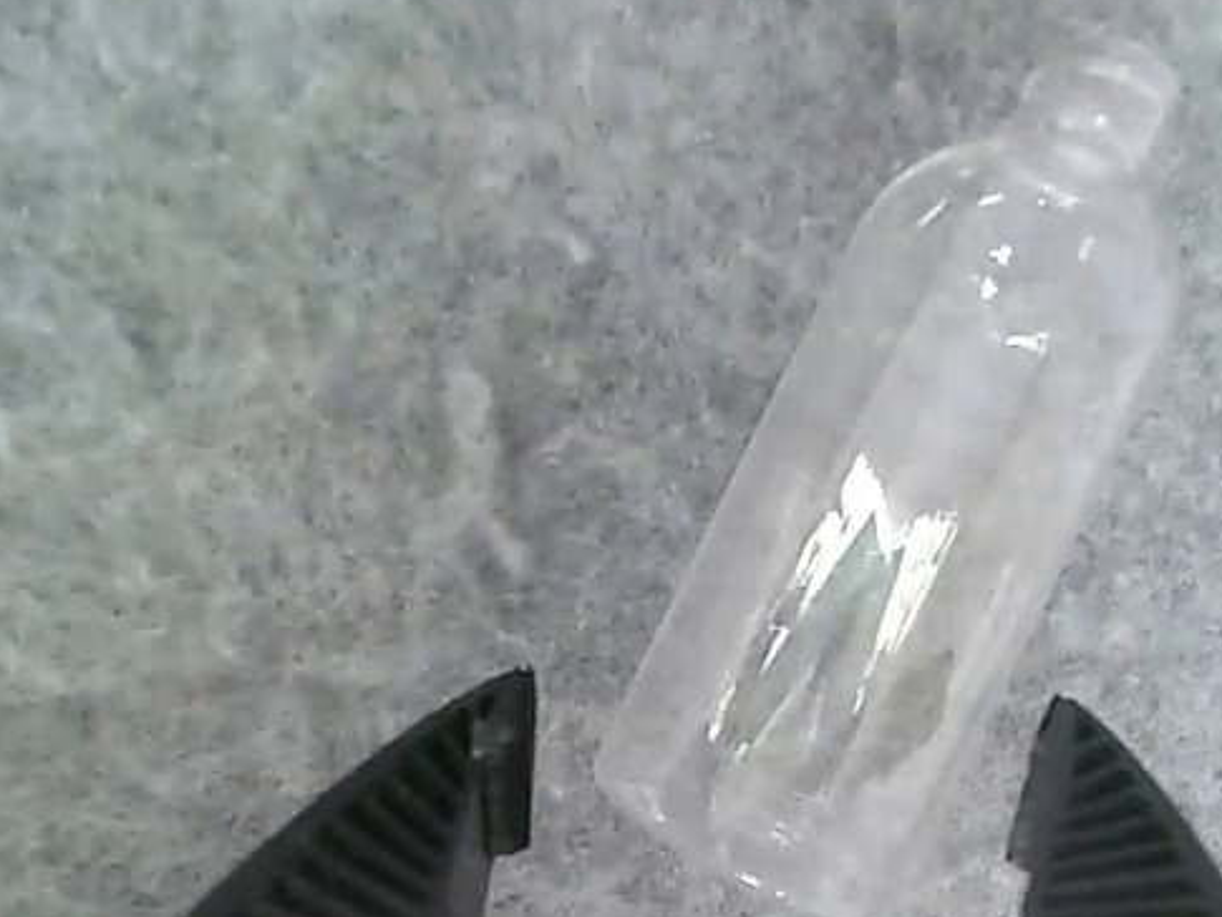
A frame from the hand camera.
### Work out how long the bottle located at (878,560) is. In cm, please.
13.9 centimetres

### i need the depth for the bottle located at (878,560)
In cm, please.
17.3 centimetres

